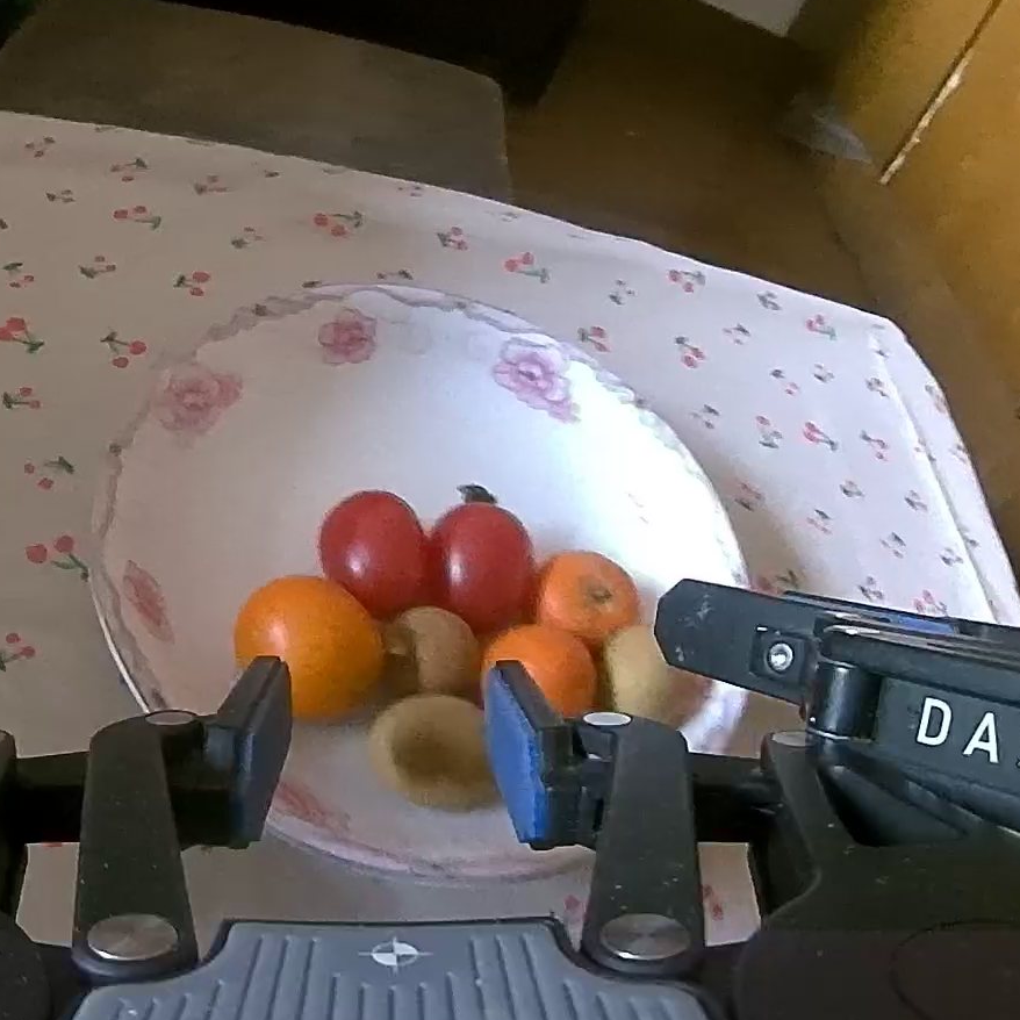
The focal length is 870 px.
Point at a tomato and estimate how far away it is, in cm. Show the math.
Location: (373, 546)
Edges: (347, 497), (403, 610)
Span in pixels = sqrt((403 - 347)^2 + (610 - 497)^2) = 126 px
Real span: about 3.4 cm
Distance = focal length * real span / span in pixels = 870 * 3.4 / 126 = 23.5 cm
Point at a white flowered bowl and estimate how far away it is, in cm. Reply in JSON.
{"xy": [322, 394], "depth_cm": 27.3}
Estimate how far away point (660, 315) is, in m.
0.370
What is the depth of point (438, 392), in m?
0.287
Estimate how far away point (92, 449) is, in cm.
25.3
